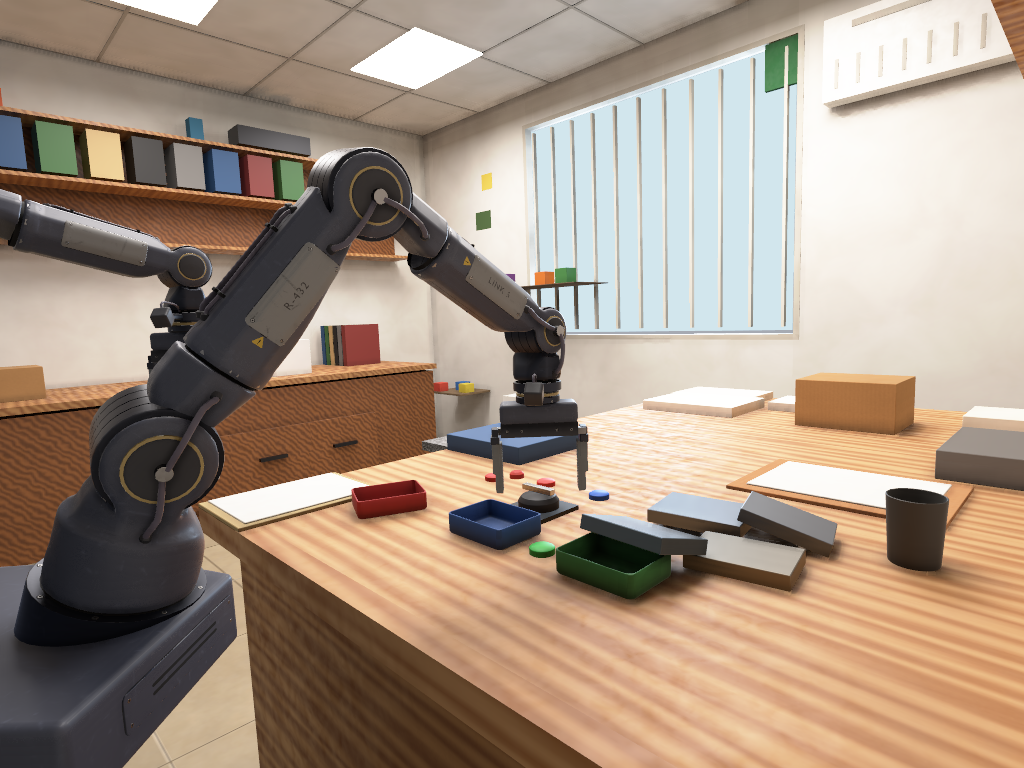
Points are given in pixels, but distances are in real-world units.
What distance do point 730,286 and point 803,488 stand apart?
2451mm

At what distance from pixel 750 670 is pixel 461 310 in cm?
456.7

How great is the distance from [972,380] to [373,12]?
3390mm

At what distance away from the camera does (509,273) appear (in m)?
4.548

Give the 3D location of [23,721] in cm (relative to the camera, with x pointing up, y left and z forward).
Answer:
(-25.0, 36.2, 43.4)

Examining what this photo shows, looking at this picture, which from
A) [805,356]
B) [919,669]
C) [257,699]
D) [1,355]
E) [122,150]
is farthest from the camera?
[122,150]

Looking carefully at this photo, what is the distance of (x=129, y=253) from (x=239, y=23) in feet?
9.727

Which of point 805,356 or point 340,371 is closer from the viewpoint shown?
point 805,356

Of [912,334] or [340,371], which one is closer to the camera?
[912,334]

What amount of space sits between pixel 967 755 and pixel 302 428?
3482 millimetres

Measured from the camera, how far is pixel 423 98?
4267 millimetres

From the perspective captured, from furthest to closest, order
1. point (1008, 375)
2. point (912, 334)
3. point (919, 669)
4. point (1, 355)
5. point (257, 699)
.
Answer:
point (1, 355) → point (912, 334) → point (1008, 375) → point (257, 699) → point (919, 669)

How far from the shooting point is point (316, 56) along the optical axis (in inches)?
139.01

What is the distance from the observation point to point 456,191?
4888mm

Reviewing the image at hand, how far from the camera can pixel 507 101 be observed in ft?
14.332

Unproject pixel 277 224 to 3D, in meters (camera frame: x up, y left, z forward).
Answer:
(0.164, 0.241, 0.601)

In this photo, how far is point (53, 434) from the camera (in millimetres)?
2726

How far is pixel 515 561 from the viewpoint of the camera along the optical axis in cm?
86.4

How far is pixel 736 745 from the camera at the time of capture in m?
0.484

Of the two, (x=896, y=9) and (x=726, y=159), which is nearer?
(x=896, y=9)

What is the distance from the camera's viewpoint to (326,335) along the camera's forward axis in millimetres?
4454

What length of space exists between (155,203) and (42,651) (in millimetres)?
3943

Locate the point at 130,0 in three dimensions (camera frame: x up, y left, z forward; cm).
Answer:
(185.9, 184.9, 283.5)
